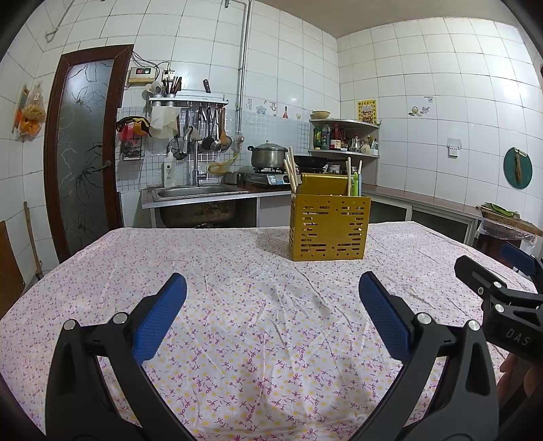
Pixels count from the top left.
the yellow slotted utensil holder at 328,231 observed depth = 38.2 cm.
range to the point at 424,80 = 126.6 cm.
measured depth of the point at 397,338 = 6.2 cm.
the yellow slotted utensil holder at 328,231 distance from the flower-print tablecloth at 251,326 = 22.9 cm.
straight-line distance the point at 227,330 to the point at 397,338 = 19.8 cm.
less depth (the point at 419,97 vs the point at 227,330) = The point at 227,330.
